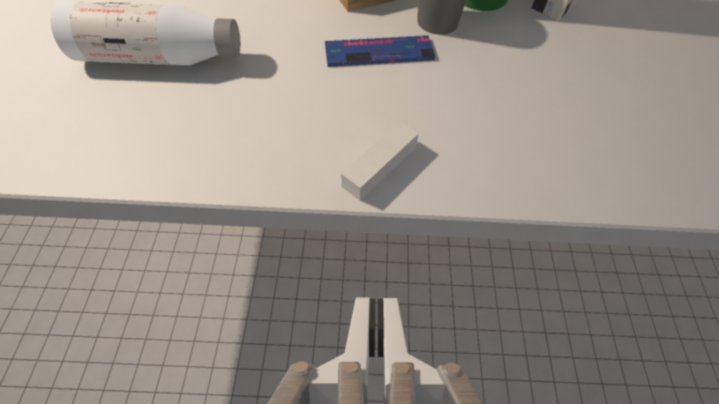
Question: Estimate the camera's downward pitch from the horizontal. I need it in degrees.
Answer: 58

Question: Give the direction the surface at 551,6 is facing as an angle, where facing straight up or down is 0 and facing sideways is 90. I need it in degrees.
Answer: 90

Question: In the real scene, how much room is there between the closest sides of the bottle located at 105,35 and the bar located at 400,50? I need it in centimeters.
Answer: 7.4

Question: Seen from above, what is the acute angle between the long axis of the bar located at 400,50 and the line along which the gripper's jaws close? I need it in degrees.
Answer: 9

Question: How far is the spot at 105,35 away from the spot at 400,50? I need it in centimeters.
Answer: 24.2

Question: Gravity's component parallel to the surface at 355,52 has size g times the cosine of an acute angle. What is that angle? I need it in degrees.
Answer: 90

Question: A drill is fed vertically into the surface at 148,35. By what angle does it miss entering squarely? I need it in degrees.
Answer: 55

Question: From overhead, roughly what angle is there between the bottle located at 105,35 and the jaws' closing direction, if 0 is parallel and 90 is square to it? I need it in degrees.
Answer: 0

